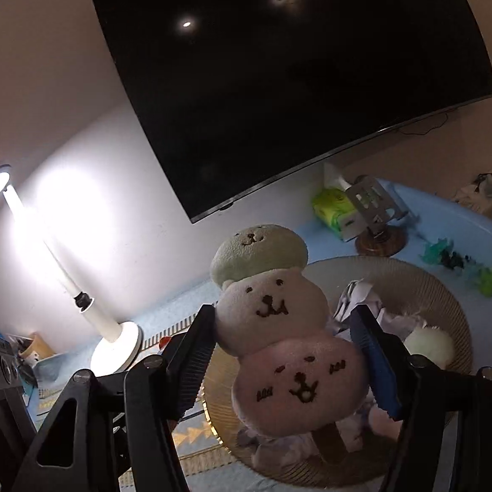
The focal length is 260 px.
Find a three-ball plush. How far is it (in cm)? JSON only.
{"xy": [261, 310], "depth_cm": 10.2}
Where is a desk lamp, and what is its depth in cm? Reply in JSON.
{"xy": [115, 352], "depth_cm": 41.6}
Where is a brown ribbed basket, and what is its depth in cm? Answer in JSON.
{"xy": [406, 289], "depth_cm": 26.2}
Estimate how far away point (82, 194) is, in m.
0.392
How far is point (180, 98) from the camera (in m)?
0.314
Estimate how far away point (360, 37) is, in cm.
34.5
